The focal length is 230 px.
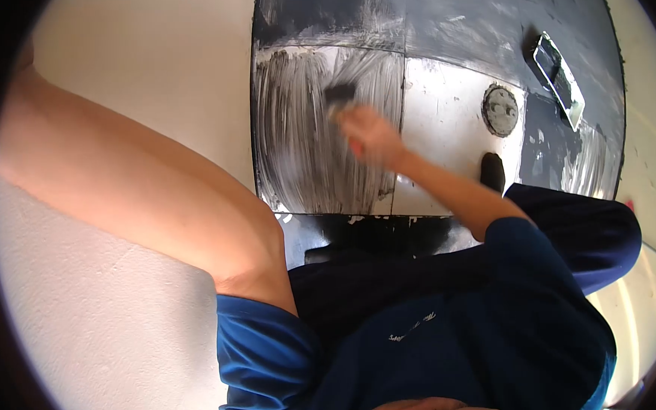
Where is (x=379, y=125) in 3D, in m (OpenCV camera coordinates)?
(0.081, -0.126, 0.345)

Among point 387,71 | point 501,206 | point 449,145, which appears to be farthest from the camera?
point 449,145

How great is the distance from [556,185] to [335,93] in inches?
32.89

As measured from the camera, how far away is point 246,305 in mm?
169

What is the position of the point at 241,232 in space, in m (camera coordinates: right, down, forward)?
(-0.061, 0.020, 0.155)

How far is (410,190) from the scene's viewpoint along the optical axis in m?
0.553

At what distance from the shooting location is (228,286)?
166 mm

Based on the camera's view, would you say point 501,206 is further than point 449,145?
No

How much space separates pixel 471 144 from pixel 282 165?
1.568 ft

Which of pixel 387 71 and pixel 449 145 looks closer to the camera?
pixel 387 71

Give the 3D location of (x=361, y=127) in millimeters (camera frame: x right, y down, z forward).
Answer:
(53, -124, 351)

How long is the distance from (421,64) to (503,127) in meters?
0.286

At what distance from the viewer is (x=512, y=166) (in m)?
0.516

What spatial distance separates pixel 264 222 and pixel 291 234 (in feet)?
1.368

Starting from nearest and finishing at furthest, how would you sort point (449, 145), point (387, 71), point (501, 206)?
point (501, 206) → point (387, 71) → point (449, 145)

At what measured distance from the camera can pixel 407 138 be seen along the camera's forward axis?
0.494m

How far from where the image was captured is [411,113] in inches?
18.61

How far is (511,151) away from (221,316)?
2.447 feet

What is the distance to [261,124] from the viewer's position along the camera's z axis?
485mm

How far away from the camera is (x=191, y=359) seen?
0.617 ft

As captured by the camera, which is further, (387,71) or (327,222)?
(327,222)

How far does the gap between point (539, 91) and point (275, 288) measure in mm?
853

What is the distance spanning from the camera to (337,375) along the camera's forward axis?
180mm
